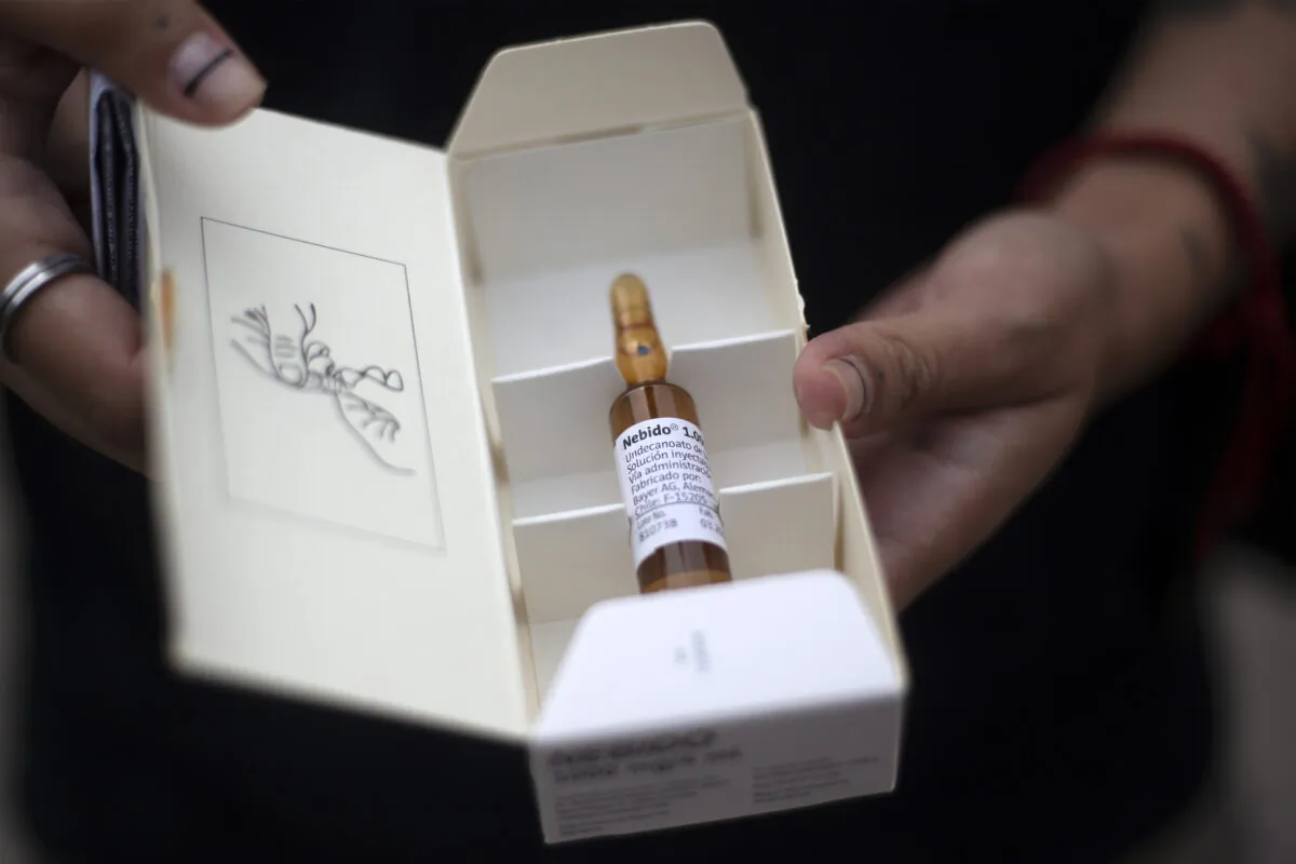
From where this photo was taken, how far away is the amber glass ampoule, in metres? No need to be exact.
0.31

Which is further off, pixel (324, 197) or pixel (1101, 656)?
pixel (1101, 656)

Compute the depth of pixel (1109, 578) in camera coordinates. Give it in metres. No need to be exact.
0.40

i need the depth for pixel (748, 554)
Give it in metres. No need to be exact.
0.32

